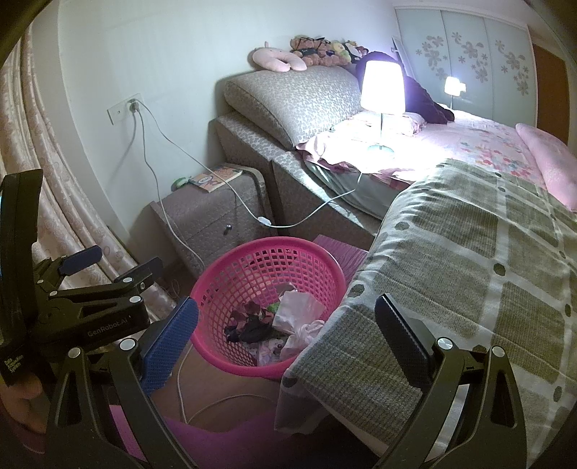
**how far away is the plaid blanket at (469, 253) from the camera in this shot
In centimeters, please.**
17.1 cm

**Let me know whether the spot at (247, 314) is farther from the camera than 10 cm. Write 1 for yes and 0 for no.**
1

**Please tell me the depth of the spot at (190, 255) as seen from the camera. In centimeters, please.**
81.0 cm

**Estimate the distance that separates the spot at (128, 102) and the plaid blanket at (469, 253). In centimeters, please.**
120.2 cm

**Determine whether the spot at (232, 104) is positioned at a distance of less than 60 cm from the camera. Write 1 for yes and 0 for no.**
0

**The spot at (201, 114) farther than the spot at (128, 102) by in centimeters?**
27.6 cm

